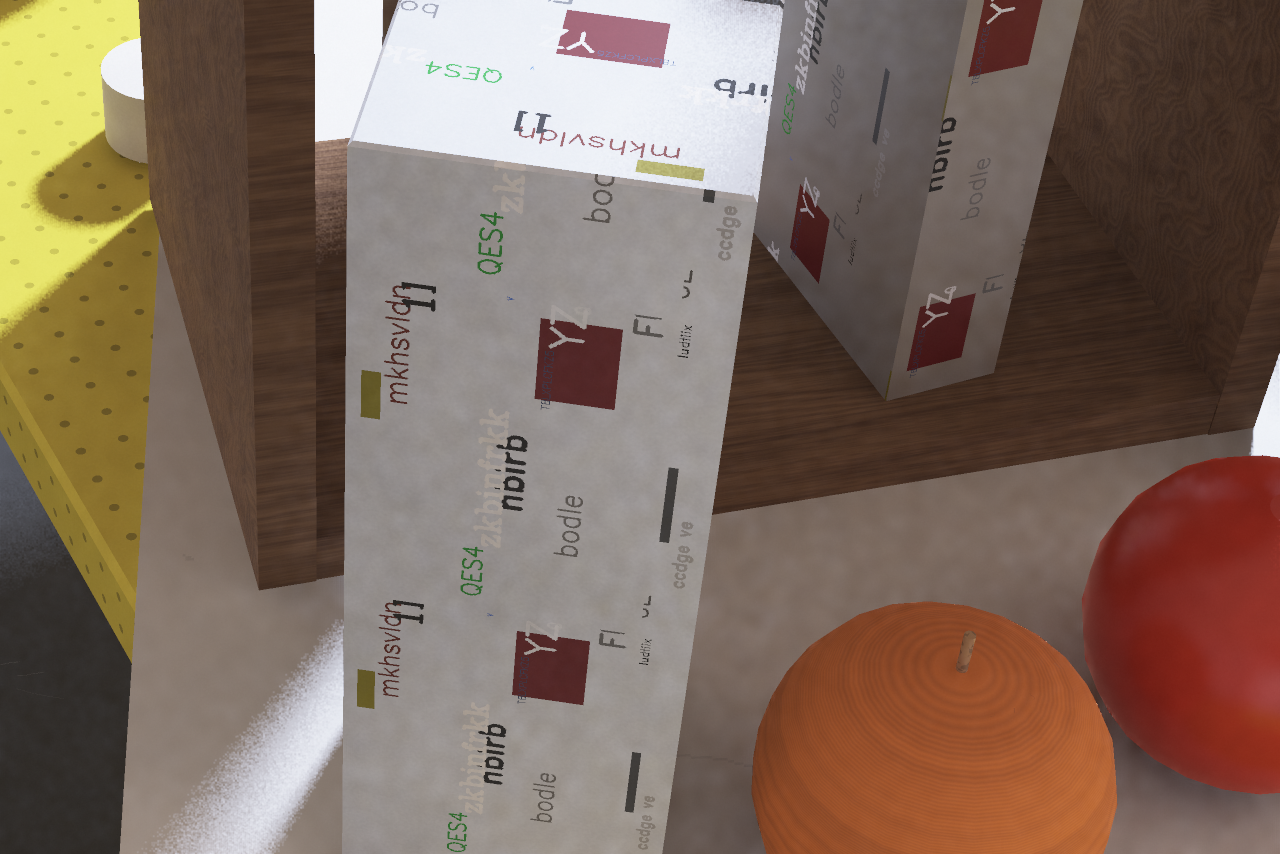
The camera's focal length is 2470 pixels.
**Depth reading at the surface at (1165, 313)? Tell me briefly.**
699 millimeters, roughly.

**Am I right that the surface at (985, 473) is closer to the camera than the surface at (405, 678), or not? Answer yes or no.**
no

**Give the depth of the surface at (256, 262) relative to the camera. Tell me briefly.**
543 millimeters from the camera.

